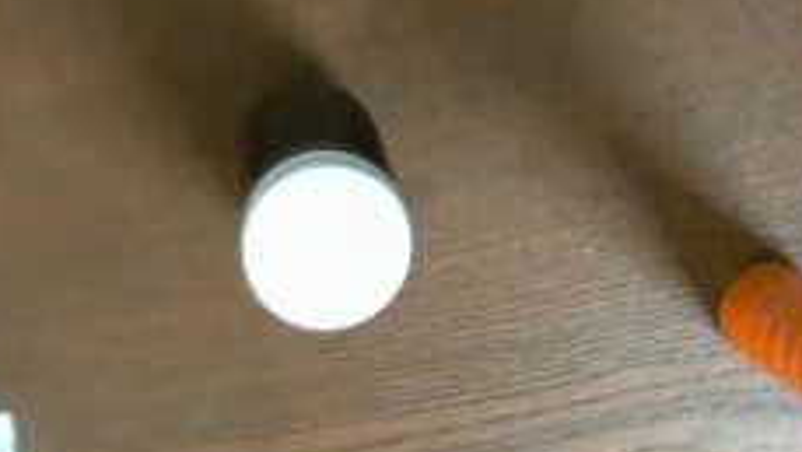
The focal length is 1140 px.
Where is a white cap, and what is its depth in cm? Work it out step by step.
Location: (327, 211)
Edge pixels: (327, 152), (327, 331)
Span in the image = 331 - 152 = 179 px
True span ≈ 3.1 cm
Depth = focal length × true span / span in the image = 1140 × 3.1 / 179 = 19.7 cm
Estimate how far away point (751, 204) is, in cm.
30.8
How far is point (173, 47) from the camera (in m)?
0.306
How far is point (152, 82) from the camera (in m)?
0.307
